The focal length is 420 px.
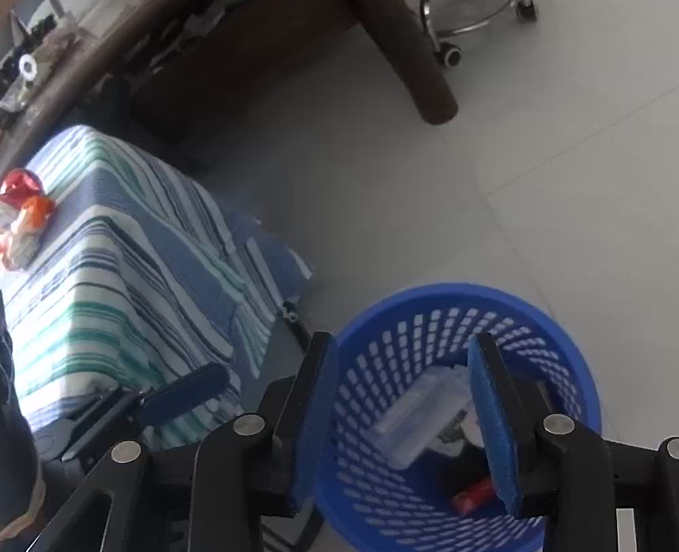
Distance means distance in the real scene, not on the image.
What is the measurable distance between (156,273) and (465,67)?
739 mm

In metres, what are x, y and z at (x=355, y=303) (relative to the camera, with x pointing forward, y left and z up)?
(0.690, -0.026, -0.045)

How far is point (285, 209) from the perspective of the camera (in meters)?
0.844

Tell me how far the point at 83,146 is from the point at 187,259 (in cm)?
17.9

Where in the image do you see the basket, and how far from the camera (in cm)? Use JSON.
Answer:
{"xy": [532, 324], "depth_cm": 32.1}

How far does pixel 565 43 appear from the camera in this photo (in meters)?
0.671

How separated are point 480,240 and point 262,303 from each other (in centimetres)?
34.6

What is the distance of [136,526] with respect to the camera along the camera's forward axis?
0.061 meters

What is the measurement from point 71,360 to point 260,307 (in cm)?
36.7

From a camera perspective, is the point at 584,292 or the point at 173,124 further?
the point at 173,124

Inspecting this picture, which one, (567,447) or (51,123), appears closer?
(567,447)

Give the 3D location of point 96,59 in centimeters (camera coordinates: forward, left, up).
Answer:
(46.2, 35.5, 28.7)

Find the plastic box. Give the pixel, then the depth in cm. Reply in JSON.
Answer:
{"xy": [424, 416], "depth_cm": 49.8}

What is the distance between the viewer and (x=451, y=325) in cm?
42.4

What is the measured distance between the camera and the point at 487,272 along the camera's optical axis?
60.2cm

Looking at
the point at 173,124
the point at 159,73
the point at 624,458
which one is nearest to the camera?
the point at 624,458

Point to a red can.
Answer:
(12,195)

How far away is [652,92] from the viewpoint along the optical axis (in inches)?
21.58

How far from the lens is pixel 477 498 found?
442 millimetres

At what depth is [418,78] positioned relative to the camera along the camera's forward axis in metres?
0.661
